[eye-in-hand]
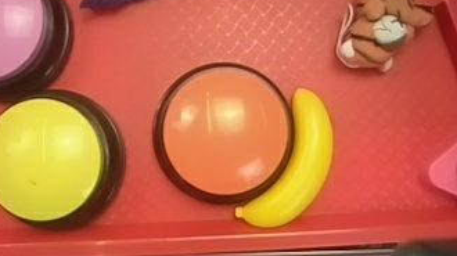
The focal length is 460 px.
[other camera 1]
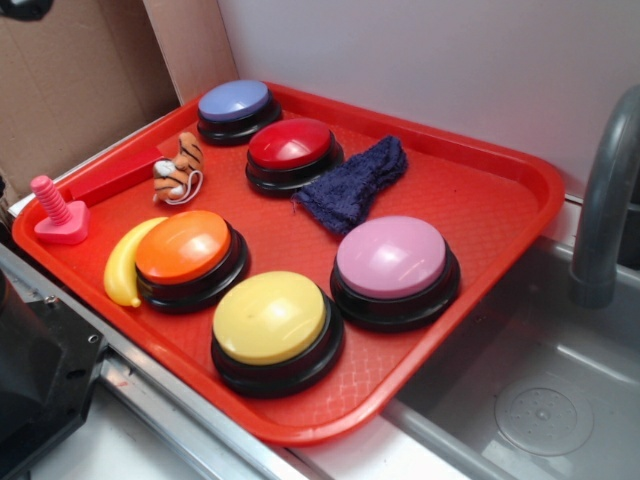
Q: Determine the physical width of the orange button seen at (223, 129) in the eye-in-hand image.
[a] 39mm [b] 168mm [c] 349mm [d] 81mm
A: d
